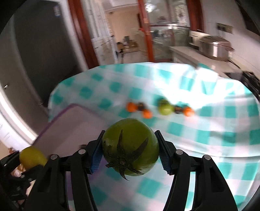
the checked tablecloth at (x=203, y=133) camera depth = 305 mm
range to the small fruits at (x=147, y=113) = 415 mm
sensor-to-checked cloth at (x=211, y=130) distance = 270 mm
the surface at (x=116, y=86) distance from lens = 539 mm
the surface at (x=113, y=54) distance from lens = 2814 mm
